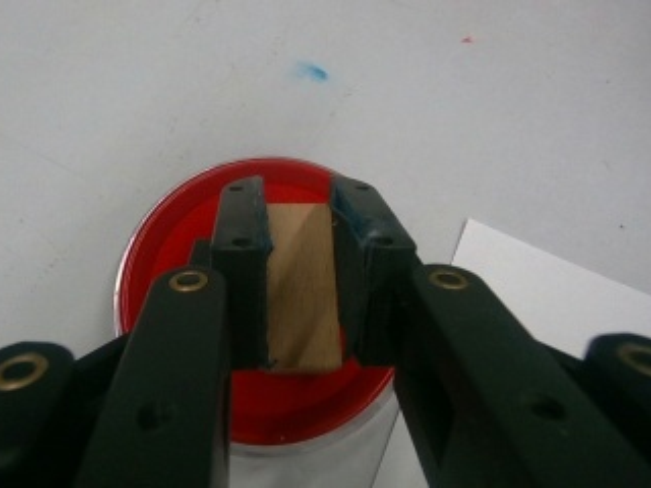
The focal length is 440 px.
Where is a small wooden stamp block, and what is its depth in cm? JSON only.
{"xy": [302, 295], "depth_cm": 9.5}
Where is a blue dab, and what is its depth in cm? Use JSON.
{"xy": [310, 70], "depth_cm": 15.7}
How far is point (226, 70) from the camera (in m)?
0.157
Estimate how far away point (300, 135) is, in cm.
14.7
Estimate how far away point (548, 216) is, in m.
0.138
